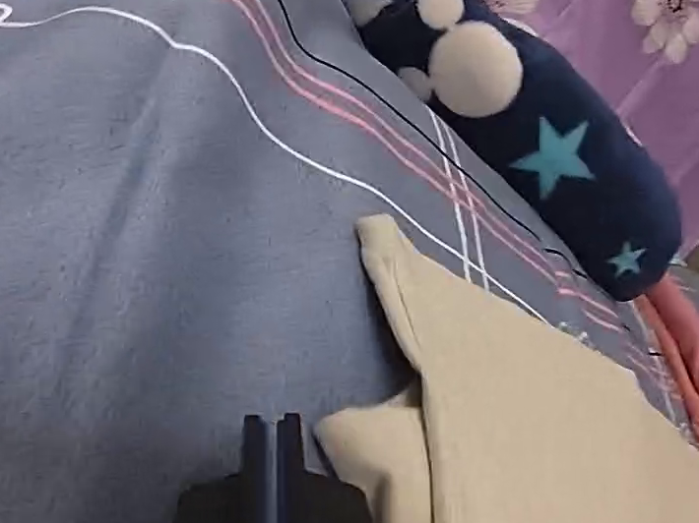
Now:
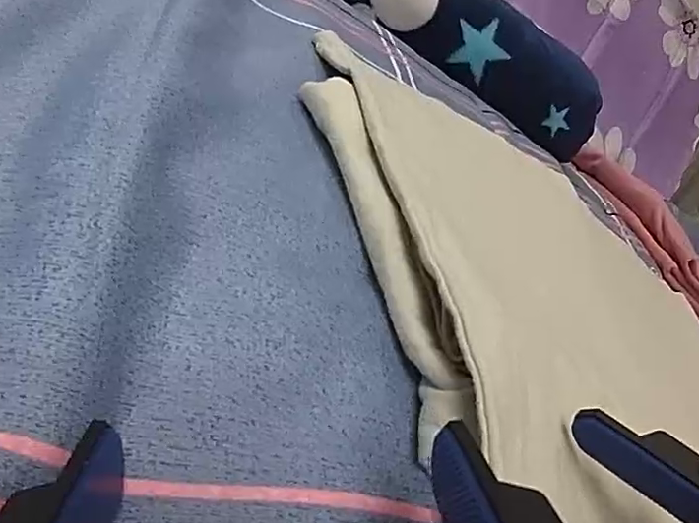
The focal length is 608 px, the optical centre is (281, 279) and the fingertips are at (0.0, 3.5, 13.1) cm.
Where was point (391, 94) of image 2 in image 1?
[455, 330]
